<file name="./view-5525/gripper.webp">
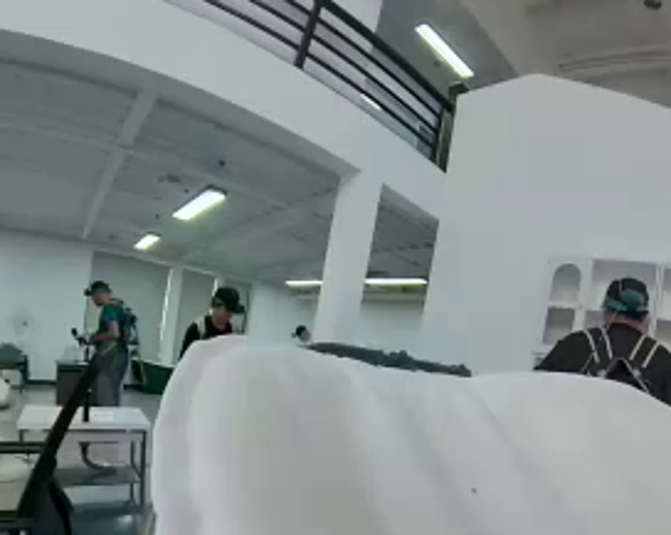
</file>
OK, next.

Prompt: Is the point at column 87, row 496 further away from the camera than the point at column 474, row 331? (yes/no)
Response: no

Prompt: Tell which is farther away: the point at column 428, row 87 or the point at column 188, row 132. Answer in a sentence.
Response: For the point at column 428, row 87 versus the point at column 188, row 132, the deeper object is the point at column 428, row 87.

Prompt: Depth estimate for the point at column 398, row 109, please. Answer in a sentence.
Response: The point at column 398, row 109 sits 11.0 ft from the camera.

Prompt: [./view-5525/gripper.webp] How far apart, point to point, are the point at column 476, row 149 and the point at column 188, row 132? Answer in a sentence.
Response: The direct distance between the point at column 476, row 149 and the point at column 188, row 132 works out to 7.7 ft.

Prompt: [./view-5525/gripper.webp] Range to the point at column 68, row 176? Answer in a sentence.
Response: The point at column 68, row 176 appears at a camera distance of 12.9 ft.

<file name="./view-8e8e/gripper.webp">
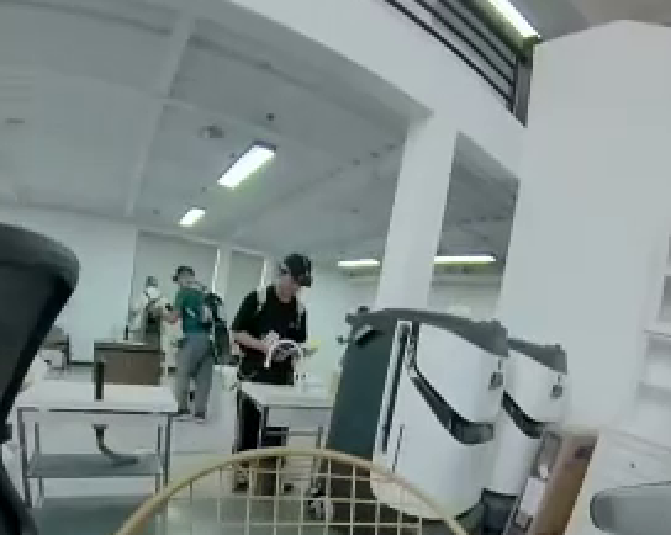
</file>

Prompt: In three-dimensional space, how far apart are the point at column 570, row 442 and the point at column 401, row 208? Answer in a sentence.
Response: Measured point to point, the point at column 570, row 442 and the point at column 401, row 208 are 5.4 ft apart.

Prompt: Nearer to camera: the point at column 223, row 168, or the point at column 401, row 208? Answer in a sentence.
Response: Comparing how far the point at column 223, row 168 and the point at column 401, row 208 are from the camera, the nearer is the point at column 401, row 208.

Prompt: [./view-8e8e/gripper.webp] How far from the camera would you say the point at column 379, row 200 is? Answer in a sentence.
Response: Looking through the camera, the point at column 379, row 200 is about 14.9 ft away.

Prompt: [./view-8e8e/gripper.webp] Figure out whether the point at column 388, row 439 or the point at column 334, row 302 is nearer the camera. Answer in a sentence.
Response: Looking at the point at column 334, row 302 and the point at column 388, row 439, the camera sits closer to the point at column 388, row 439.

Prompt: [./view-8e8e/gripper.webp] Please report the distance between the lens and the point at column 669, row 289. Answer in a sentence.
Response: The estimated depth of the point at column 669, row 289 from the camera is 5.2 ft.

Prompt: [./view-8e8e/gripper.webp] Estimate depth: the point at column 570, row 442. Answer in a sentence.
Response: The range from the camera to the point at column 570, row 442 is 4.6 ft.

